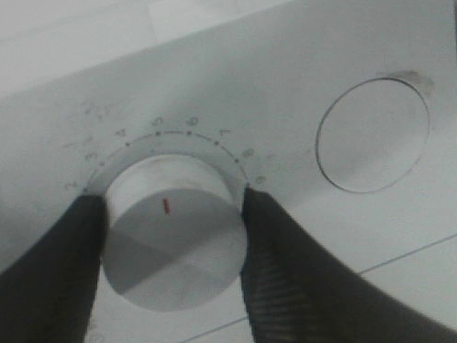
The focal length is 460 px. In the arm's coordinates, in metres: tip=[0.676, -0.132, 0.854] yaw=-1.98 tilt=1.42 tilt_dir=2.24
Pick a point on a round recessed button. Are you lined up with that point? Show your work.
Round recessed button: pixel (373, 138)
Spot straight below the gripper: (170, 228)
Error right in the picture ≈ -0.005 m, ignoring height (the point only appears right of the landing spot because of the viewpoint)
Error up in the picture ≈ -0.006 m, ignoring height (the point only appears above the landing spot because of the viewpoint)
Picture right, in the arm's axes = (cos(yaw), sin(yaw)) = (cos(-1.98), sin(-1.98)) = (-0.398, -0.917)
Picture up, in the arm's axes = (-sin(yaw), cos(yaw)) = (0.917, -0.398)
Move = error right × picture right + error up × picture up = -0.005 × (-0.398, -0.917) + (-0.006) × (0.917, -0.398) = (-0.004, 0.007) m
New position = tip + move = (0.676, -0.132) + (-0.004, 0.007) = (0.672, -0.125) m
Distance to move = √((-0.004)² + 0.007²) = 0.008 m
Lined up (within 0.02 m)? 0.008 < 0.02, so yes
